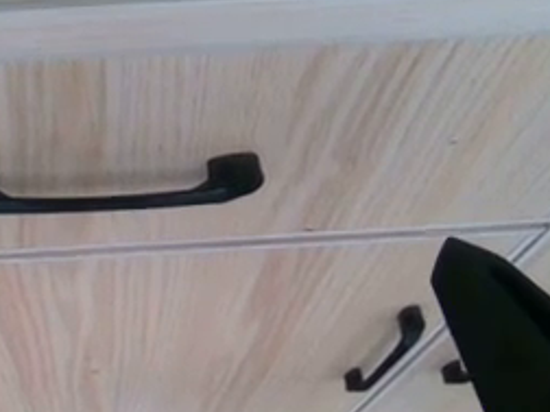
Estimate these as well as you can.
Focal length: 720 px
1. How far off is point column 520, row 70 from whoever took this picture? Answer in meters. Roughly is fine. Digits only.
0.29
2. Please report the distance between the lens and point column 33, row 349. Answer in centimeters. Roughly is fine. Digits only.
42
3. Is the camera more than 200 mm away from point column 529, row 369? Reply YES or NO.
NO
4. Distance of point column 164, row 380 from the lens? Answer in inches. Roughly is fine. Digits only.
20
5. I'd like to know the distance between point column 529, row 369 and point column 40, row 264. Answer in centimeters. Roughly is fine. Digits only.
27
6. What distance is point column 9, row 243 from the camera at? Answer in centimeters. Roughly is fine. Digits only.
32
